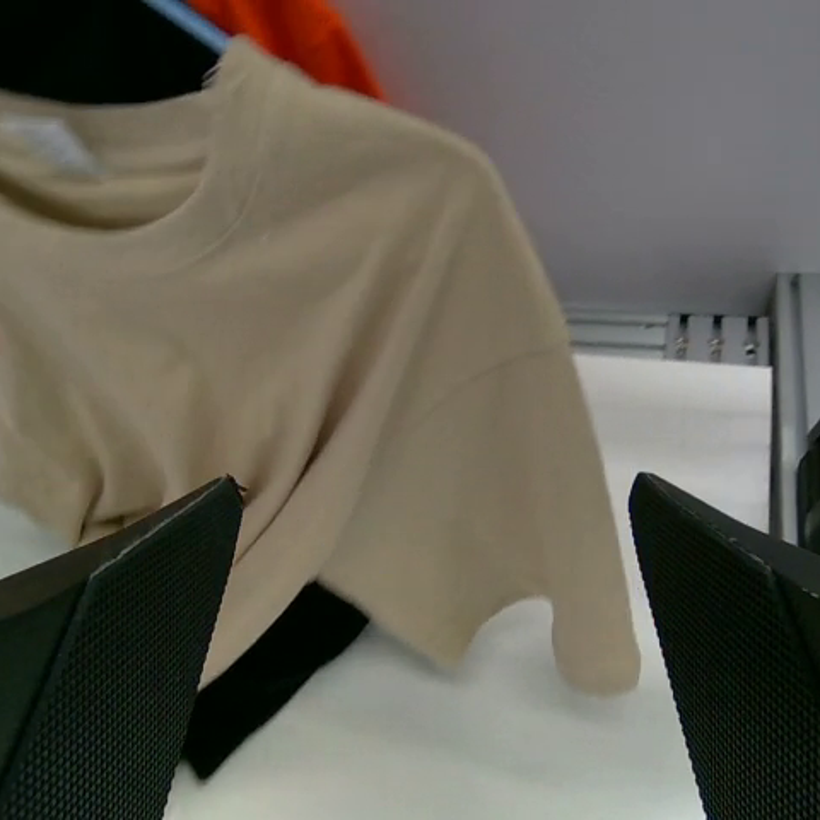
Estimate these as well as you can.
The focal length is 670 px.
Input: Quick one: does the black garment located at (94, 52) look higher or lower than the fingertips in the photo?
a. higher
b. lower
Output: a.
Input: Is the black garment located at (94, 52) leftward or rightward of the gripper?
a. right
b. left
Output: b.
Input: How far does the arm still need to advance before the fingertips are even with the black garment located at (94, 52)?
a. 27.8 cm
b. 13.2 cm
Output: a.
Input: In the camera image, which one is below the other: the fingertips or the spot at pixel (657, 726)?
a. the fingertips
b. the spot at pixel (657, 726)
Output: b.
